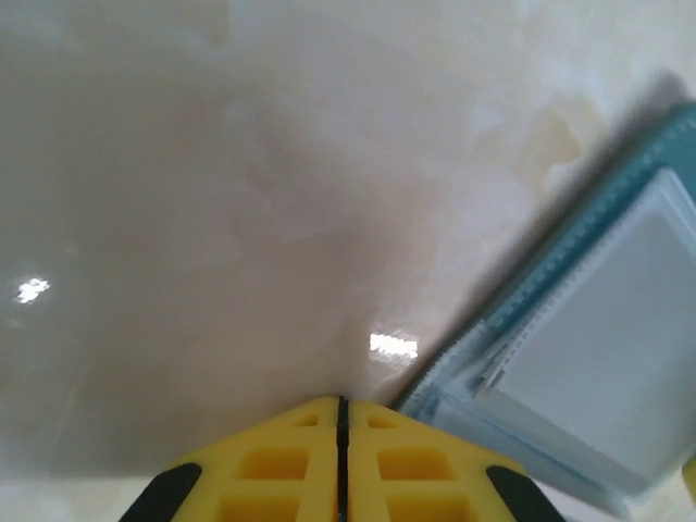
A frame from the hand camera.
Question: Point (552,90): less than 6 cm from camera? Write 1 for yes and 0 for no.
Answer: 0

Question: Point (511,216): less than 10 cm from camera? Write 1 for yes and 0 for no.
Answer: 1

Question: Point (637,415): less than 30 cm from camera? Write 1 for yes and 0 for no.
Answer: 1

Question: Point (156,244): less than 4 cm from camera? Write 1 for yes and 0 for no.
Answer: 0

Question: Point (34,473): less than 3 cm from camera? Write 1 for yes and 0 for no.
Answer: 0

Question: Point (508,137): less than 3.4 cm from camera? Write 1 for yes and 0 for no.
Answer: 0

Question: What distance separates point (507,461) from the camera? No need to be exact.
Answer: Depth: 7 cm.

Question: Tell me the distance between point (156,244) and point (552,90). No need to be exact.
Answer: I get 7 cm.

